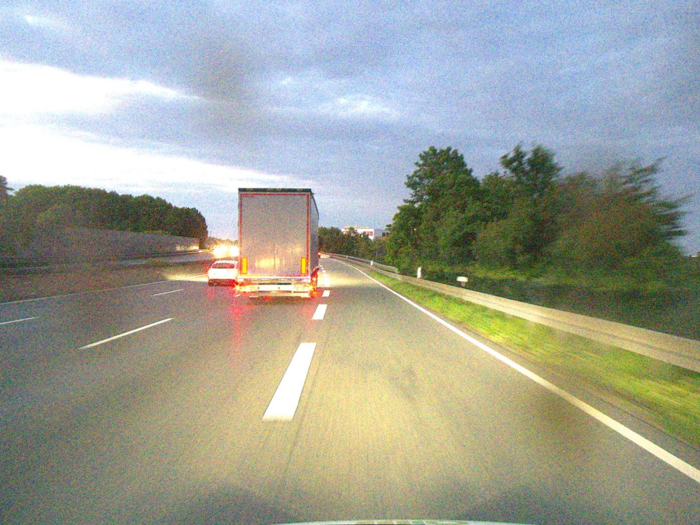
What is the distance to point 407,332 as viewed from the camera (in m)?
15.4

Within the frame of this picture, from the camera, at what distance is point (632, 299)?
17590 millimetres

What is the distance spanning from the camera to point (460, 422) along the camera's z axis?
6687 mm

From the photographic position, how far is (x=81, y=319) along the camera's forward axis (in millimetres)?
18569

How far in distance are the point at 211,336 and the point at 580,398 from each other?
28.6 feet

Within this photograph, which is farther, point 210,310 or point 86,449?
point 210,310

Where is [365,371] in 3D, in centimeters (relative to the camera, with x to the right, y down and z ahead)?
(21, 145, 986)

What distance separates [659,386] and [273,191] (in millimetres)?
17357

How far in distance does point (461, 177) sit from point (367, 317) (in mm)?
29656

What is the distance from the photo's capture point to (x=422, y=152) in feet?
186

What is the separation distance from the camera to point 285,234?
2371 centimetres

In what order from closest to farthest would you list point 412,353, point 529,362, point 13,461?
point 13,461
point 529,362
point 412,353

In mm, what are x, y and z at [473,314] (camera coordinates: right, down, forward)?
(3160, 1283, 18045)

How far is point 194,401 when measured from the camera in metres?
7.84

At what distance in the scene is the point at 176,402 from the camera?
7.81 meters

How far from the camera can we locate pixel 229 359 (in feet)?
36.7

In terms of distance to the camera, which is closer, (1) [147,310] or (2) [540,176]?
(1) [147,310]

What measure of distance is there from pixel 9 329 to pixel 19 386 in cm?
798

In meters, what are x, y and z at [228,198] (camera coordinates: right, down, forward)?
(-4.02, -2.02, 23.51)

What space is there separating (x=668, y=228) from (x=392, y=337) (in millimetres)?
10345

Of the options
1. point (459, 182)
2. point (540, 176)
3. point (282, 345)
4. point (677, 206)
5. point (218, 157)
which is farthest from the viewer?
point (459, 182)

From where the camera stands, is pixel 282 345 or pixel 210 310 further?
pixel 210 310

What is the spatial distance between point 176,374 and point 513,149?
21377 mm
